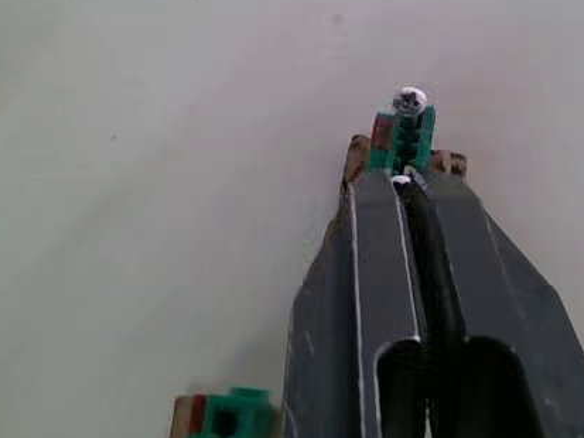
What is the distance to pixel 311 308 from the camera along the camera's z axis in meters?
0.067

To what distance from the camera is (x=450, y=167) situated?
116 mm

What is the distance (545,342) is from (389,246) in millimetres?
21

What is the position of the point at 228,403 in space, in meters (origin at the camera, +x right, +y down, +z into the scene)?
(-0.011, 0.033, 0.104)

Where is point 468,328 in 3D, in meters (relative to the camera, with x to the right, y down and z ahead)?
(0.019, 0.012, 0.059)

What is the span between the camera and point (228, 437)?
103mm

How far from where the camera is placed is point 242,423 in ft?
0.340

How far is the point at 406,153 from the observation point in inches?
4.29

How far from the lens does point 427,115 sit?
0.108 m

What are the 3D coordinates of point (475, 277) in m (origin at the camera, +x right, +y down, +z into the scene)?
(0.021, 0.007, 0.064)

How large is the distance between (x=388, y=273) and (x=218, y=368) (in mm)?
60

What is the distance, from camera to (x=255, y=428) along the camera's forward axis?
0.340 ft

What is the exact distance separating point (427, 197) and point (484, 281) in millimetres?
16

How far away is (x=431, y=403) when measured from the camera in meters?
0.066

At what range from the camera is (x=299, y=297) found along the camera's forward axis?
70 mm
